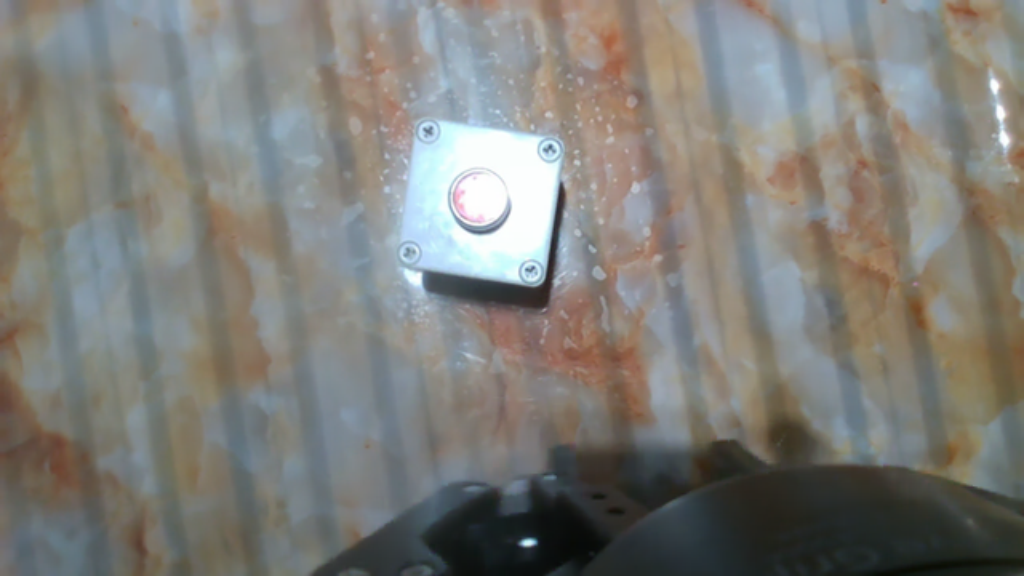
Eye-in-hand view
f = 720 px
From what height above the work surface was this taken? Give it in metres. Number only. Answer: 0.434
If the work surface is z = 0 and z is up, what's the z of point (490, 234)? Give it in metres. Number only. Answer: 0.086
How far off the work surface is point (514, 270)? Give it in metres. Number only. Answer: 0.085
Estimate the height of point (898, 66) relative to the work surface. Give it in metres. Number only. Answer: 0.000
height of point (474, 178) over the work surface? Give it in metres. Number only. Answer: 0.091
